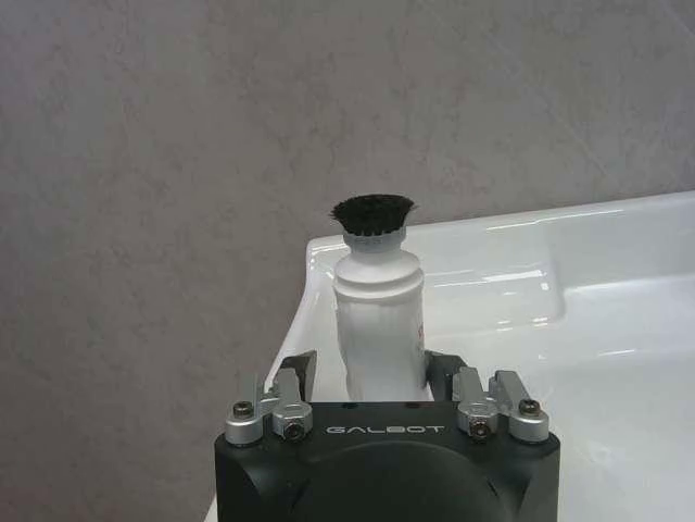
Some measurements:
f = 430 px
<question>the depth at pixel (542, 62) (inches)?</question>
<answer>13.4 inches</answer>
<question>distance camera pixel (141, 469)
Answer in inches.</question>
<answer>22.2 inches</answer>
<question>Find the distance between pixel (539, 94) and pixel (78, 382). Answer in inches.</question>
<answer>23.0 inches</answer>
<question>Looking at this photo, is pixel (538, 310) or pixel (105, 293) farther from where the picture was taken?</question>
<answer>pixel (105, 293)</answer>
